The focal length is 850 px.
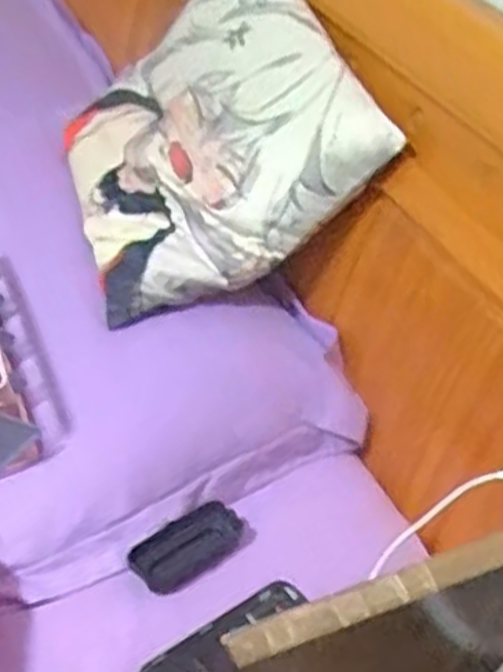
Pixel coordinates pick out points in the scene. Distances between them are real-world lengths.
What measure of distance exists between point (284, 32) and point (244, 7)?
64 millimetres

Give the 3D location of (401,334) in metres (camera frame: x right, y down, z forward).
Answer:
(0.150, -0.001, 0.856)

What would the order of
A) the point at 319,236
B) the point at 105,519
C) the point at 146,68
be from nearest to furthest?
1. the point at 105,519
2. the point at 319,236
3. the point at 146,68

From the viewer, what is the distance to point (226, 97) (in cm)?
88.1

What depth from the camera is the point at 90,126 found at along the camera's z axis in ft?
3.441

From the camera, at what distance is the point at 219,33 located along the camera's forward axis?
0.897 m

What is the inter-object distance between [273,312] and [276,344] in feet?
0.117

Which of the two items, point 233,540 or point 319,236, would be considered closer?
point 233,540

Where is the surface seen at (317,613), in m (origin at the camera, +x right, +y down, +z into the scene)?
(0.027, 0.111, 0.332)

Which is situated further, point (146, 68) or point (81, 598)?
point (146, 68)

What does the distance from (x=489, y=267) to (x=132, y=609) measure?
1.452ft

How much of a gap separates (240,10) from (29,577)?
0.586 m

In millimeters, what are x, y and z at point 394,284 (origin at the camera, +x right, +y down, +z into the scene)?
(141, -50, 851)

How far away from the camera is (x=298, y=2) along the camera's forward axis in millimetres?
858

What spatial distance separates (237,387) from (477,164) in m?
0.326

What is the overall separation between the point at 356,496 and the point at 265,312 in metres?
0.221

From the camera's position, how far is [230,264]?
0.901 metres

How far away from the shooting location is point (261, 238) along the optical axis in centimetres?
87.8

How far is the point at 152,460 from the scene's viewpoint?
2.818ft

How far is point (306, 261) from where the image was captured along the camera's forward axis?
934mm

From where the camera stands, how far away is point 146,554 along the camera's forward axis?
0.802 meters

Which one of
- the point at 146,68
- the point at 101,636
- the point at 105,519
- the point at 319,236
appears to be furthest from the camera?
the point at 146,68

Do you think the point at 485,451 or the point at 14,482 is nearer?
the point at 485,451
